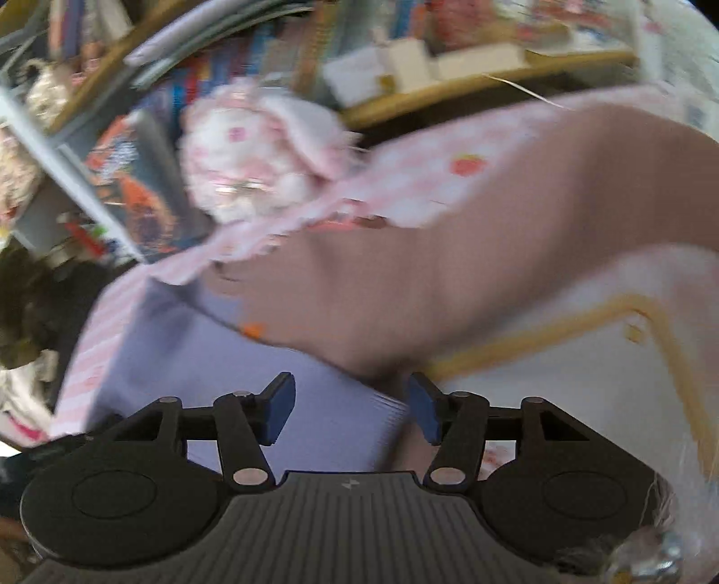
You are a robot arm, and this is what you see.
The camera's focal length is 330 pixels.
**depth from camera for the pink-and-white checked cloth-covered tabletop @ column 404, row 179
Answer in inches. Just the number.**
13.0

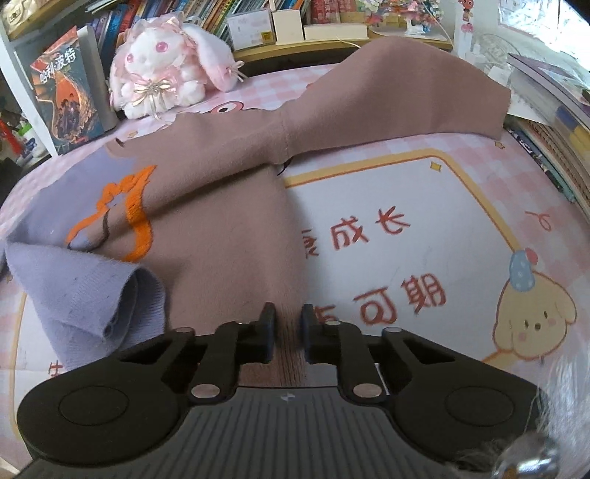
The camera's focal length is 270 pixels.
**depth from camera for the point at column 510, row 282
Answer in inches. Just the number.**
6.0

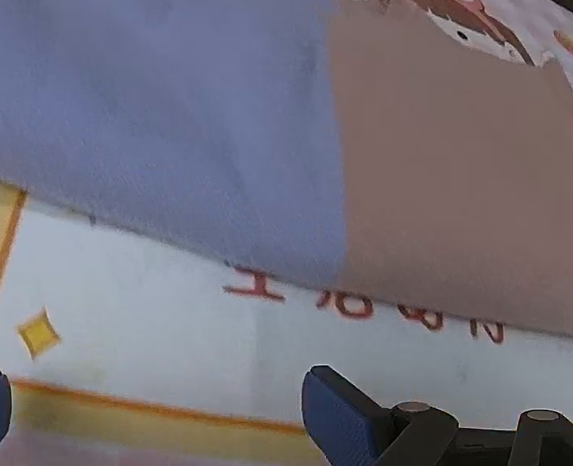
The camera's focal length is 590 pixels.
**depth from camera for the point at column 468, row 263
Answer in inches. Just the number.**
9.2

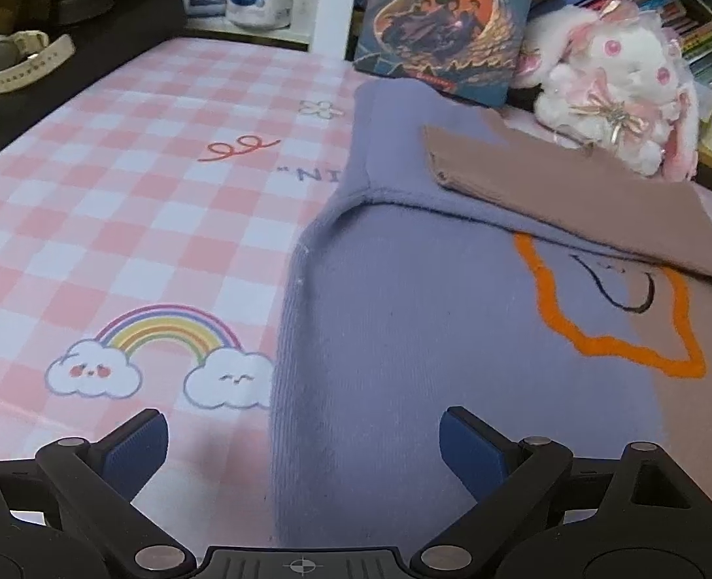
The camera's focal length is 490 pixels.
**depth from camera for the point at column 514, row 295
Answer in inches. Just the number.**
10.0

